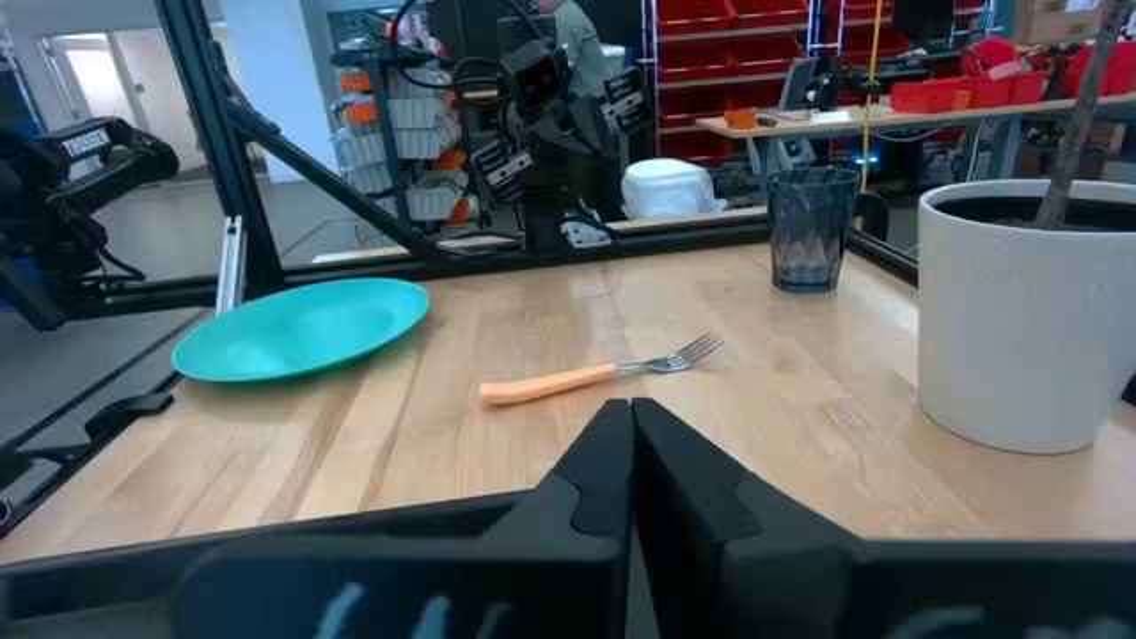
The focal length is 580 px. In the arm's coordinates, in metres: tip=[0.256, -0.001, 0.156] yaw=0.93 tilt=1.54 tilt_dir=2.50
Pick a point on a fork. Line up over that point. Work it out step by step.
Fork: at (595, 377)
Going straight down, the gripper lands: below the picture
Offset right in the picture ≈ -0.006 m
Offset up in the picture ≈ 0.305 m
Picture right, in the arm's axes = (cos(yaw), sin(yaw)) = (cos(0.93), sin(0.93)) = (0.598, 0.802)
Picture up, in the arm's axes = (-sin(yaw), cos(yaw)) = (-0.802, 0.598)
Move = offset right × picture right + offset up × picture up = -0.006 × (0.598, 0.802) + 0.305 × (-0.802, 0.598) = (-0.248, 0.178) m
Goal = tip + move = (0.256, -0.001) + (-0.248, 0.178) = (0.008, 0.177) m
Length of the move = √((-0.248)² + 0.178²) = 0.305 m
Lined up before moving (within 0.02 m)? 0.305 ≥ 0.02, so no
